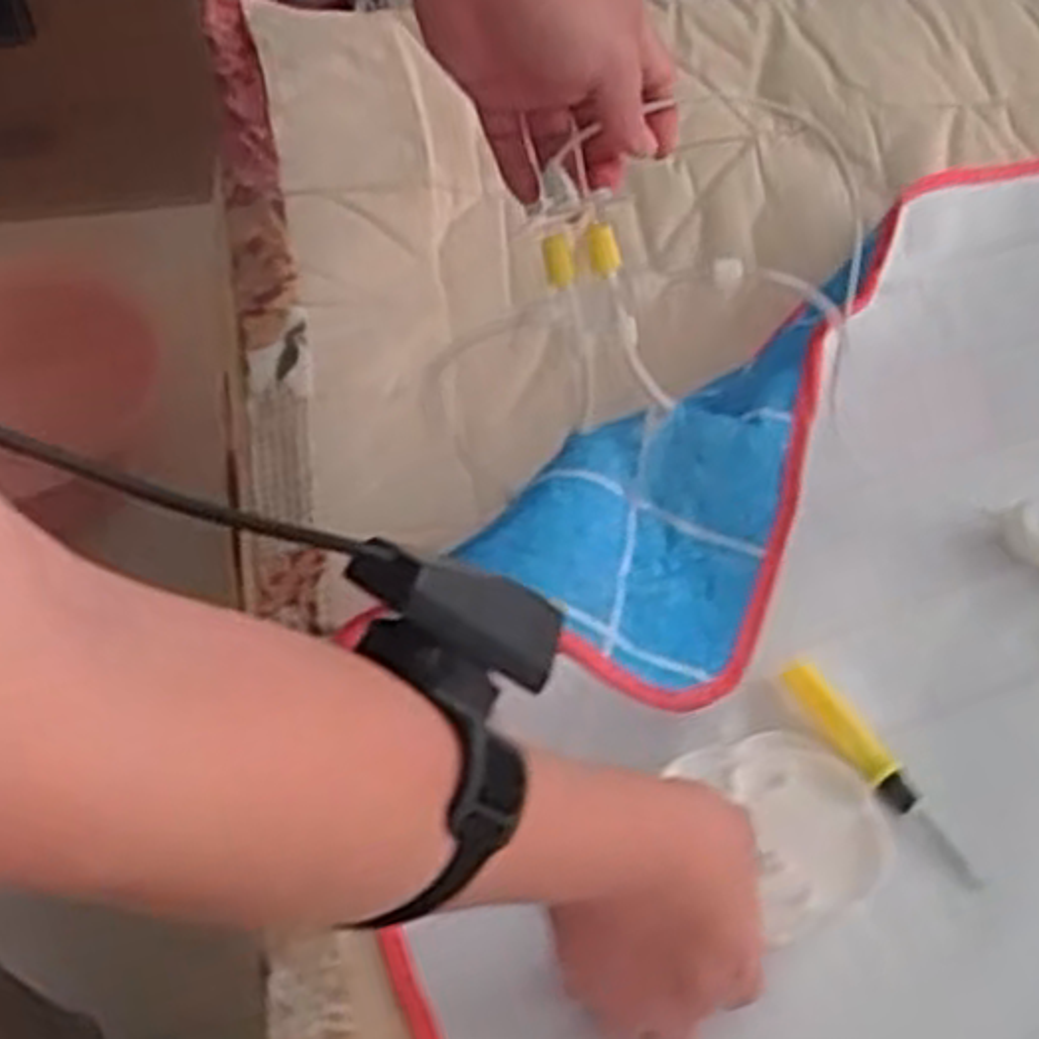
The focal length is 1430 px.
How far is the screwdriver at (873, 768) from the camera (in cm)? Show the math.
Opposite edges: (785, 666), (982, 883)
Real span parallel to the image plane ≈ 14.1 cm
Apparent span = sqrt((982 - 785)^2 + (883 - 666)^2) = 293 px
Distance from the camera = focal length * real span / apparent span = 1430 * 14.1 / 293 = 68.8 cm
